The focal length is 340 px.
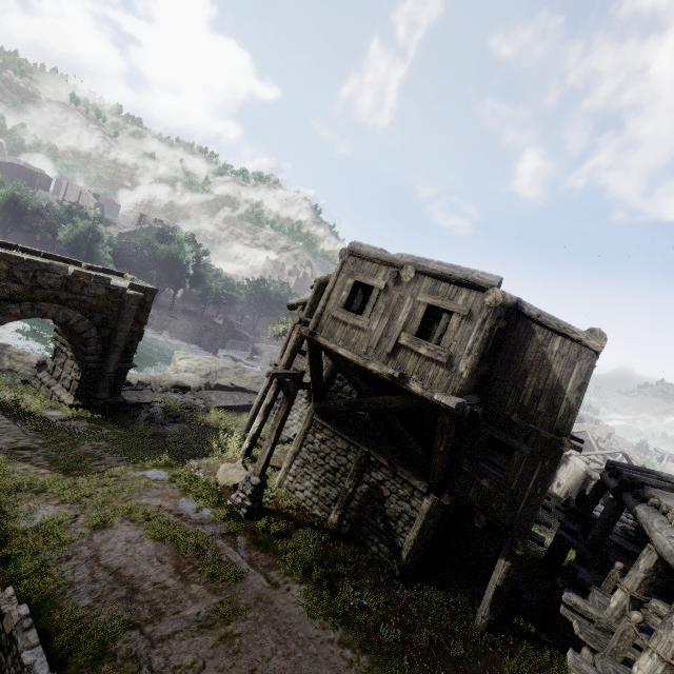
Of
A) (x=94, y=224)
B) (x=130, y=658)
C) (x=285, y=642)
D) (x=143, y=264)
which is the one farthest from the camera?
(x=143, y=264)

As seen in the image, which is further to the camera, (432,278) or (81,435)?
(81,435)

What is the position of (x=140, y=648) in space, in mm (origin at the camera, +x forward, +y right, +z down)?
(5633, -3283, 5202)

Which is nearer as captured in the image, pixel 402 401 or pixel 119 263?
pixel 402 401

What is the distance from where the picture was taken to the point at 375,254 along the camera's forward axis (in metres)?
9.60

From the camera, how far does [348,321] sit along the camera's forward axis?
9.68 metres

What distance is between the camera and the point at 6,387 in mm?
14797

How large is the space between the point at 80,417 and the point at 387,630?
12.9m

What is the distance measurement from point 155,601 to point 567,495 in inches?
1881

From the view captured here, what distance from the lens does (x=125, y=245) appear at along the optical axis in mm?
51906

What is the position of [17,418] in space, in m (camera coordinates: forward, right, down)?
(11.75, -11.14, 2.85)

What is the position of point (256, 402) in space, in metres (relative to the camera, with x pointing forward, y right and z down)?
(17.25, -4.12, 3.37)

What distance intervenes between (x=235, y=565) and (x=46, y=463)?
623 centimetres

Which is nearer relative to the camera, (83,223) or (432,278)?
(432,278)

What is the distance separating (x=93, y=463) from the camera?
1017cm

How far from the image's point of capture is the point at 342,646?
698 cm

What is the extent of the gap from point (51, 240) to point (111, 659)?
225 feet

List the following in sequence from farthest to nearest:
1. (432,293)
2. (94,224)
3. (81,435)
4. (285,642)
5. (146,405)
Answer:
(94,224) → (146,405) → (81,435) → (432,293) → (285,642)

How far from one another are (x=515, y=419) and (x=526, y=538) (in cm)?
300

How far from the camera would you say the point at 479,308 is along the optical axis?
7.96m

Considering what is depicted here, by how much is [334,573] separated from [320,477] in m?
3.08

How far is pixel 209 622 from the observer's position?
6.46 m

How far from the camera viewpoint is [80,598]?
613cm
